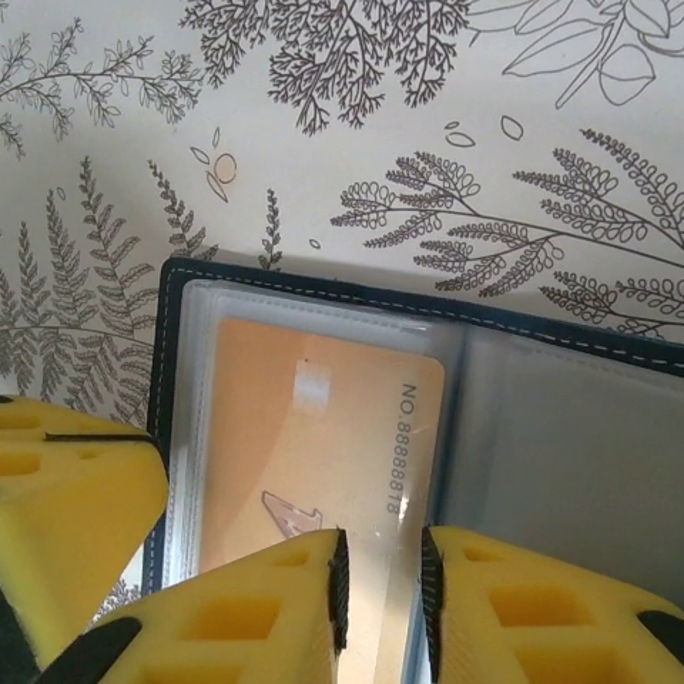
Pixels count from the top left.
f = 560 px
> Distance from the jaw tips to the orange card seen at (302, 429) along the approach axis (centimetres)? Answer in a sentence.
Counting only the direction the gripper points, the orange card seen at (302, 429) is ahead of the jaw tips by 2.6 cm.
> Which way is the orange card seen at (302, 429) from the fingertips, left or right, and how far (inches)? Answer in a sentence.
For the fingers to line up with the orange card seen at (302, 429), the hand should shift 0.7 in to the left.
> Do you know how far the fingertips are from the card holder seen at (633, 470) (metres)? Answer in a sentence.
The card holder seen at (633, 470) lies roughly 0.043 m from the fingertips.
